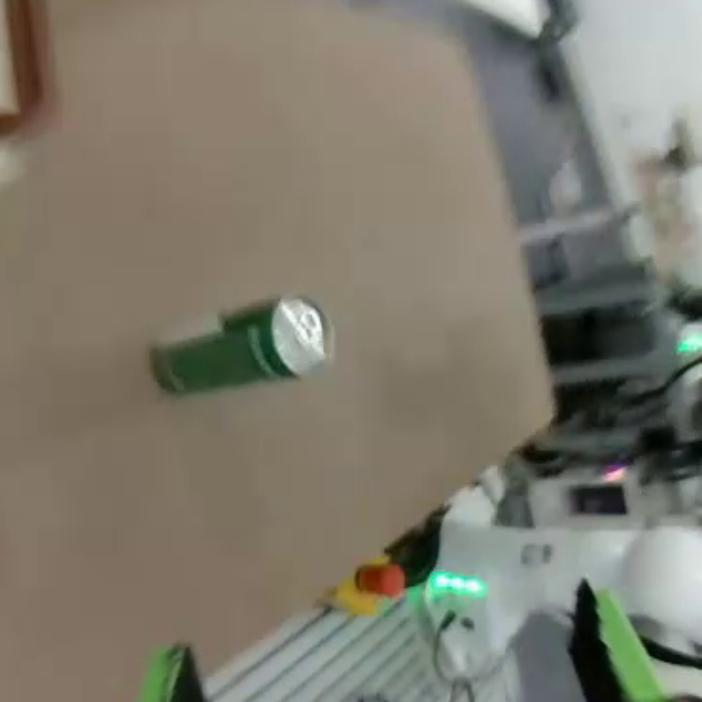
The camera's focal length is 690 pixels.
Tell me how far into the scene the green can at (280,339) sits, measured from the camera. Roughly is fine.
Estimated at 39 centimeters.
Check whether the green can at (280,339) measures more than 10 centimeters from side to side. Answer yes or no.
no
